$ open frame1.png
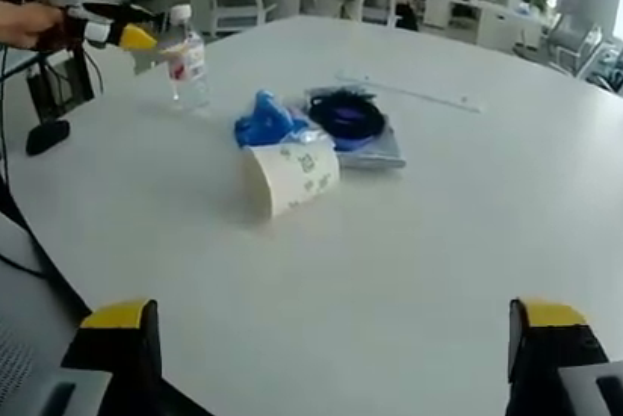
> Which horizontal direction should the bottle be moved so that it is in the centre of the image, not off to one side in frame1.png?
Right
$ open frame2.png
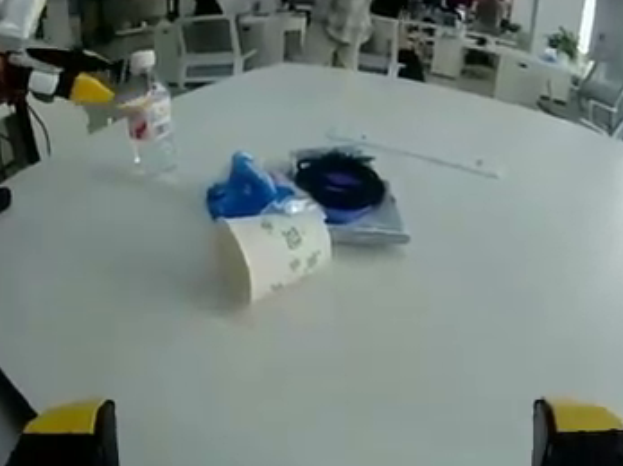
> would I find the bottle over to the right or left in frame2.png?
Left
